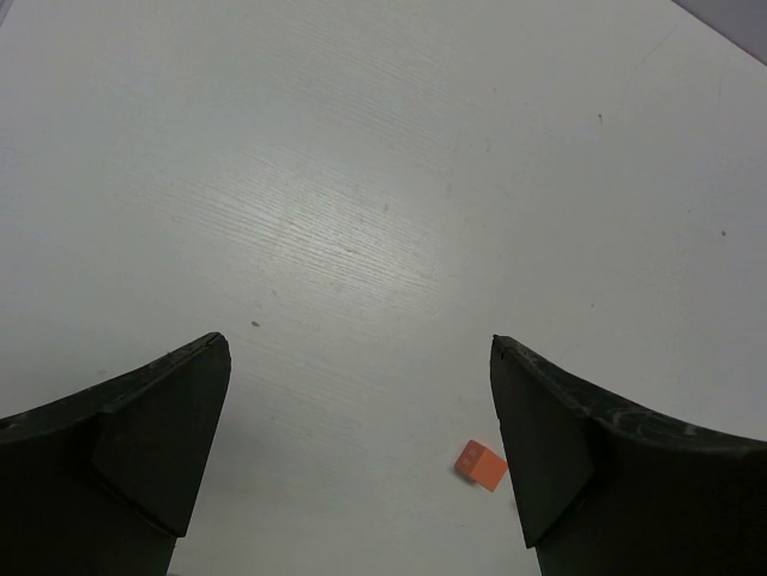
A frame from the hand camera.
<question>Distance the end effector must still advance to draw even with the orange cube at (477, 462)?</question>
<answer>0.065 m more.</answer>
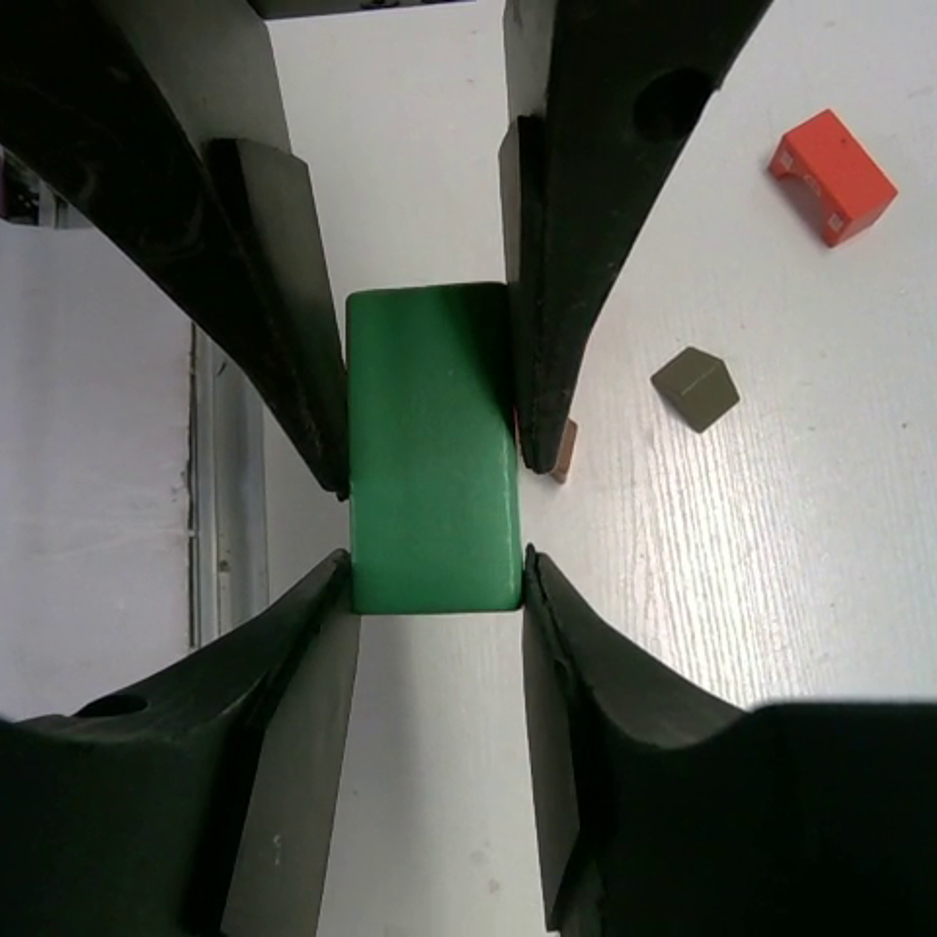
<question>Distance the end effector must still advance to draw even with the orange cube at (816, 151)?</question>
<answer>0.298 m more.</answer>
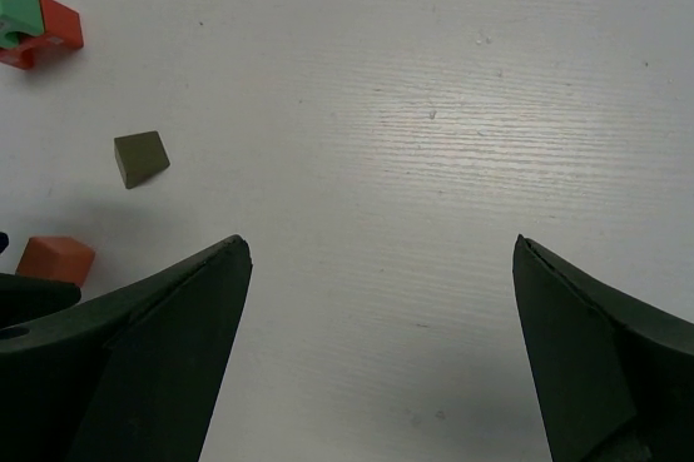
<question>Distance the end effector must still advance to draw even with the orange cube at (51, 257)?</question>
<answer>0.093 m more.</answer>
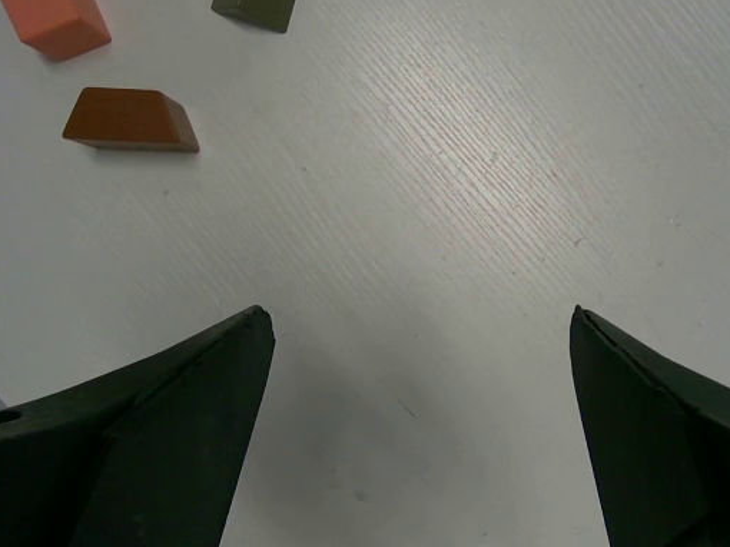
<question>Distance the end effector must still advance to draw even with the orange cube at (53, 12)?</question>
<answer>0.166 m more.</answer>
